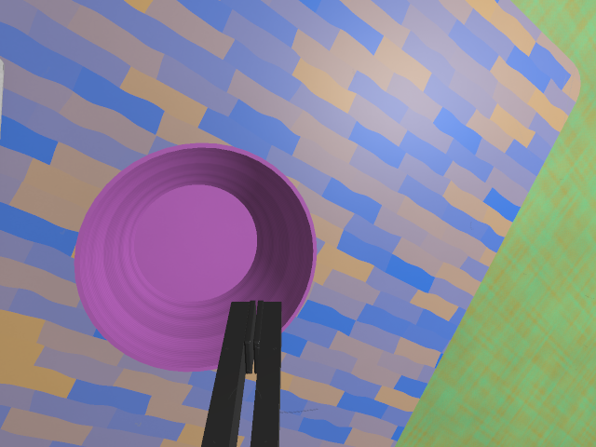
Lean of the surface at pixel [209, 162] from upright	31 deg
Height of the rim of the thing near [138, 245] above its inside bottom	2.8 cm
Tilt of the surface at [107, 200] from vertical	26 deg
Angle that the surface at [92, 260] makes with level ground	62 deg
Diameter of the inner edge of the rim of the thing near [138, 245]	8.7 cm
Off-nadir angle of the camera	23 deg
